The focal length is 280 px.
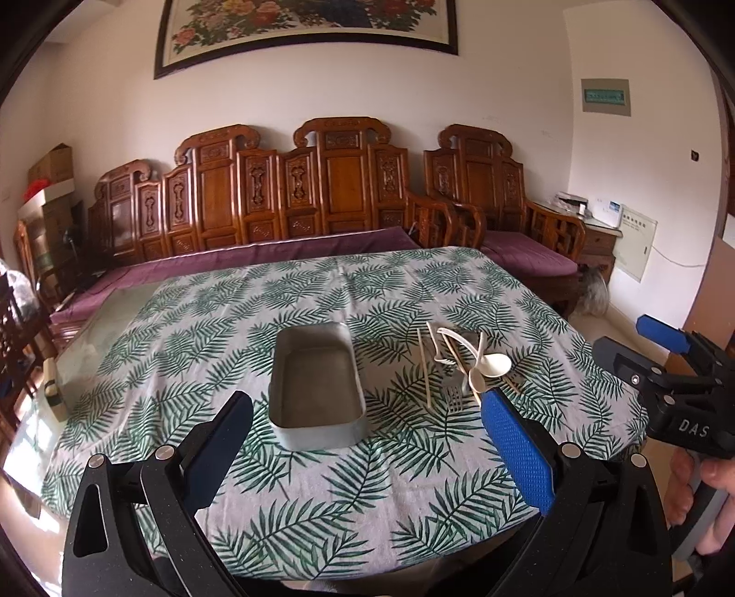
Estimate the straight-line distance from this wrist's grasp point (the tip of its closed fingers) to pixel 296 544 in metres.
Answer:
0.243

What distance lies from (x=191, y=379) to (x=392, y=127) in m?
1.540

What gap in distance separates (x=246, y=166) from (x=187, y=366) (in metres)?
1.237

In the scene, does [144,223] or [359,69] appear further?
[144,223]

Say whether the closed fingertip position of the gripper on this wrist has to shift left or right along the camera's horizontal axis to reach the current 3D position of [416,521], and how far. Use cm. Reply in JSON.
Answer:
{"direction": "right", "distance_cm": 5.5}

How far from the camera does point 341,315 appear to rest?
0.596 m

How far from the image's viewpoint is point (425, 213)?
48.13 inches

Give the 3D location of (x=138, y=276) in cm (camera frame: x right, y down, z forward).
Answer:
(-118.2, -18.7, 110.4)

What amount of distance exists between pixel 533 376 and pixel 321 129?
4.775ft

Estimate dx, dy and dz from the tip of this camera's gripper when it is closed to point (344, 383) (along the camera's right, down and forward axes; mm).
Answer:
(-35, 75, 302)

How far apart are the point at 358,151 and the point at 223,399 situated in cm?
138.2

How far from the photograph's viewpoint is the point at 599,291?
142.7 cm

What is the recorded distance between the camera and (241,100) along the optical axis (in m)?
1.105

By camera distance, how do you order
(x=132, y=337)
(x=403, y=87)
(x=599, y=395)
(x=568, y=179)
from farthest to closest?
(x=568, y=179) > (x=403, y=87) > (x=132, y=337) > (x=599, y=395)

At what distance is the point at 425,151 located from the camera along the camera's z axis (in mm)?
1390

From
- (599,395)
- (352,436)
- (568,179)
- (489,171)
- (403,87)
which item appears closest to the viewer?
(352,436)

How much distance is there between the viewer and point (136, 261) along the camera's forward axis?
1.279 meters

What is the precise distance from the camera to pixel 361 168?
4.493 feet

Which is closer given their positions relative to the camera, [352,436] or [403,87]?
[352,436]

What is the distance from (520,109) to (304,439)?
83.72 inches

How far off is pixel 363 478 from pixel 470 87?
1.937 meters

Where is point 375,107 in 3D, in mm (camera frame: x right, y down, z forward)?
(43, -1133, 1261)

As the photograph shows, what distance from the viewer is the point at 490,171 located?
1.462 m

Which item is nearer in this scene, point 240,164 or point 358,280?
point 358,280

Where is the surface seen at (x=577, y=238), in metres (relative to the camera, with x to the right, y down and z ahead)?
(1.110, -0.395, 1.157)

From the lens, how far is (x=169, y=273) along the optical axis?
111.5 cm

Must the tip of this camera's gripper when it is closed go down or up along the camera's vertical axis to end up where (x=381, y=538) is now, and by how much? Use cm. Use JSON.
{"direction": "down", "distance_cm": 20.6}
